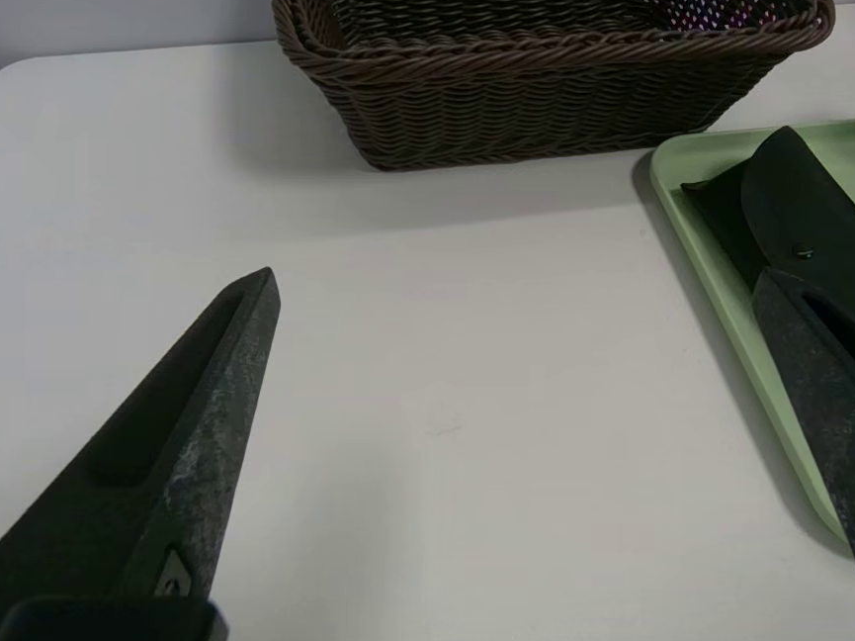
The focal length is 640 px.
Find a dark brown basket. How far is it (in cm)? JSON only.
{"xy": [479, 55], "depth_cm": 30.1}
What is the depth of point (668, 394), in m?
0.309
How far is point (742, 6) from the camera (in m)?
0.395
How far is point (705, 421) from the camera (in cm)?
30.1
